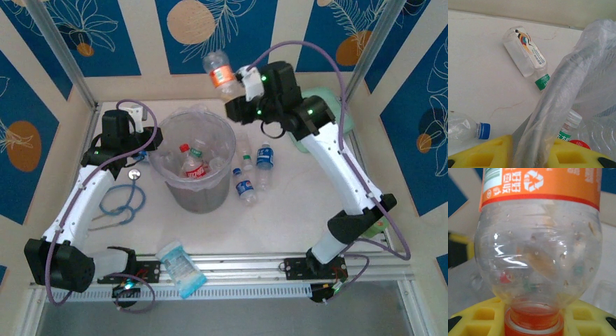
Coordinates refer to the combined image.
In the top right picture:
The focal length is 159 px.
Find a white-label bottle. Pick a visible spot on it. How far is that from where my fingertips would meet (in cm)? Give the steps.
Where the fingertips would meet: pixel (525, 142), depth ≈ 9.4 cm
White-label bottle: pixel (526, 56), depth ≈ 39.0 cm
Forward = object depth - fingertip depth = 39.0 - 9.4 = 29.6 cm
Right of the fingertips ≈ 0.7 cm
Down from the fingertips ≈ -10.3 cm
Straight-line distance = sqrt(forward^2 + right^2 + down^2) = sqrt(29.6^2 + 0.7^2 + (-10.3)^2) = 31.3 cm
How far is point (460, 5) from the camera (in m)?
0.456
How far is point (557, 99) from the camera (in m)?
0.083
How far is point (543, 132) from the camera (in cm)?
7.3
